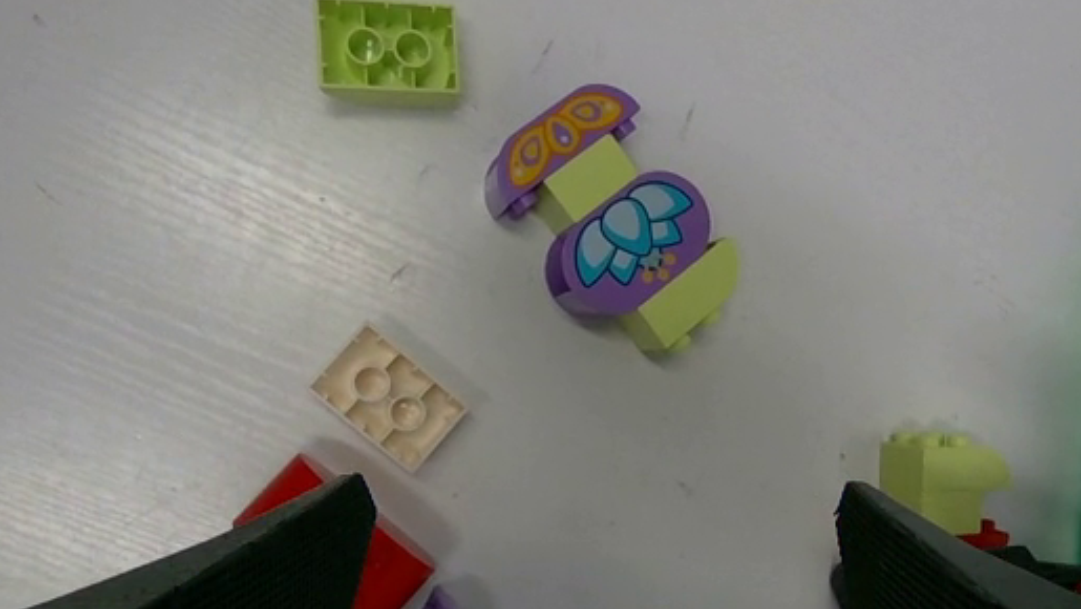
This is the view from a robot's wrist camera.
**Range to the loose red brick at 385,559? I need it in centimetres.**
27.3 cm

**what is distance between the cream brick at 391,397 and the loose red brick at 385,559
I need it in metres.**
0.057 m

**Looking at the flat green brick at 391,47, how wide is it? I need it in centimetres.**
3.0 cm

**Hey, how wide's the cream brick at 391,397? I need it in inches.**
1.2 in

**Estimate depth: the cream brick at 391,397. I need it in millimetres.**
291 mm

